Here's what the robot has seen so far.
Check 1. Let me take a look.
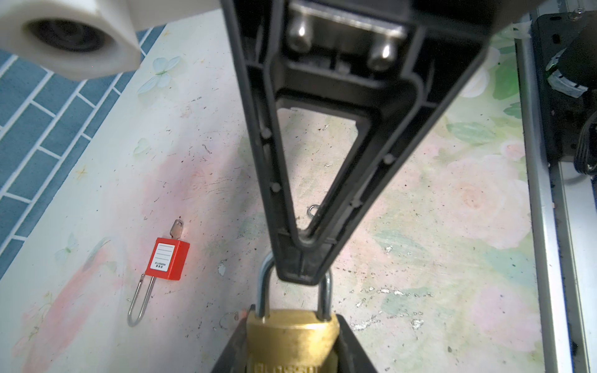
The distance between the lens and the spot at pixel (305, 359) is 3.0 inches.
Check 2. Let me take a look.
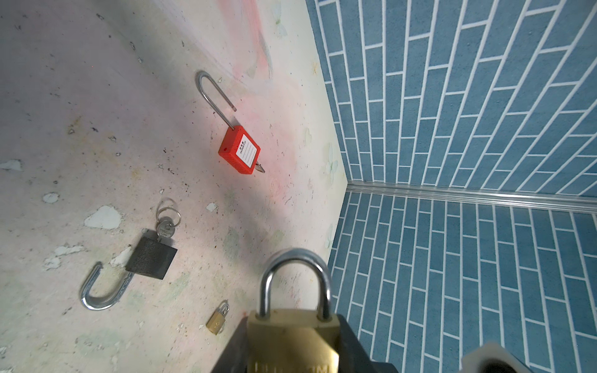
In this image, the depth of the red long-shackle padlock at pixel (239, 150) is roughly 9.9 inches.
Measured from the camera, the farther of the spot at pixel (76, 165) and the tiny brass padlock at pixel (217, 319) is the tiny brass padlock at pixel (217, 319).
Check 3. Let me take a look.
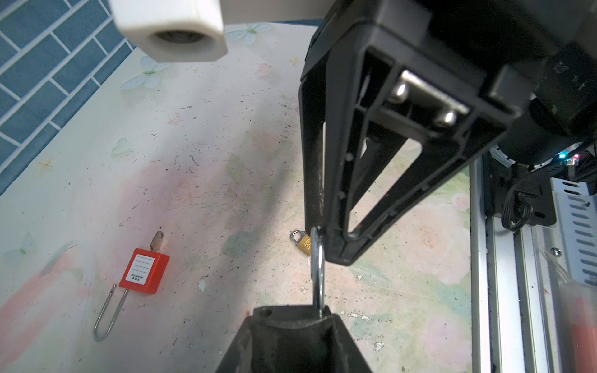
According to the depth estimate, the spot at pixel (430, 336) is 8.8 inches from the camera.
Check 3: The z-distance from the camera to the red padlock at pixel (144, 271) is 10.2 inches.
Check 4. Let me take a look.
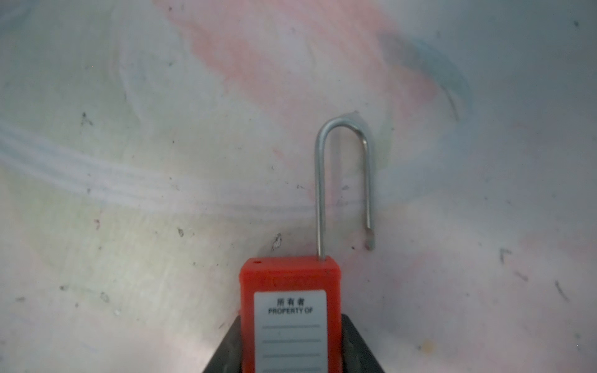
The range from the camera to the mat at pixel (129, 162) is 4.2 inches.
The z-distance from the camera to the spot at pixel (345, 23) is 4.1 inches.
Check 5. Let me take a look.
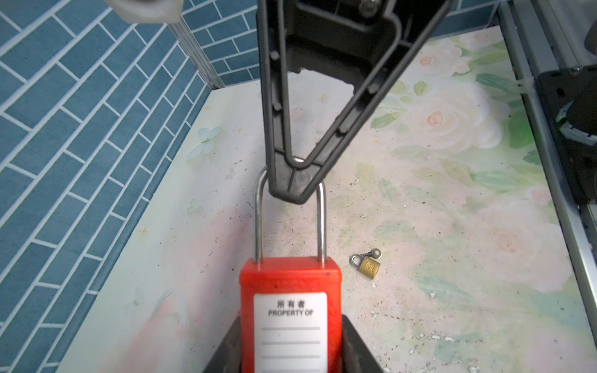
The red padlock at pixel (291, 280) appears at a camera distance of 3.0 inches.
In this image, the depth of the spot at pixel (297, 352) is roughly 3.0 inches.
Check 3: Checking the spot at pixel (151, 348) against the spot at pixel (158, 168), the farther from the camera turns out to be the spot at pixel (158, 168).
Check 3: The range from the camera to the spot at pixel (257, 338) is 3.2 inches.
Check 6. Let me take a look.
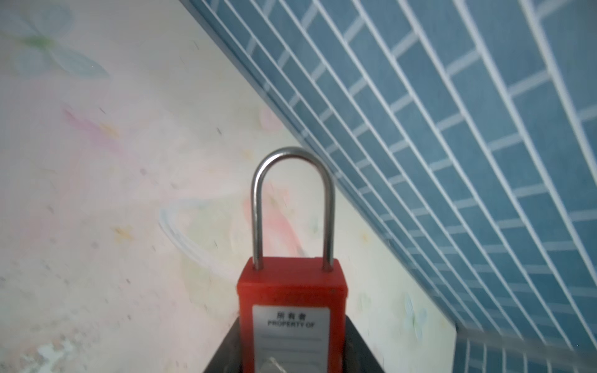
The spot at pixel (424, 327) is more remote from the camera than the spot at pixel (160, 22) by 8.0 inches.
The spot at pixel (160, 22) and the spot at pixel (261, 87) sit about 7.7 inches from each other.
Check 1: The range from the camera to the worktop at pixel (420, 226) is 8.8 inches.
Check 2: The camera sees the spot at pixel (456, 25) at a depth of 14.7 inches.
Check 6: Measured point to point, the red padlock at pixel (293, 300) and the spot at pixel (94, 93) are 15.4 inches apart.
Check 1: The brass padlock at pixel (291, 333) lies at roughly 3.0 inches from the camera.
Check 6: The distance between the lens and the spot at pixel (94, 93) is 11.5 inches.
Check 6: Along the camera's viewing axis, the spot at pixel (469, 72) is 10.6 inches out.
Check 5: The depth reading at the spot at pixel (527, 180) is 10.2 inches.
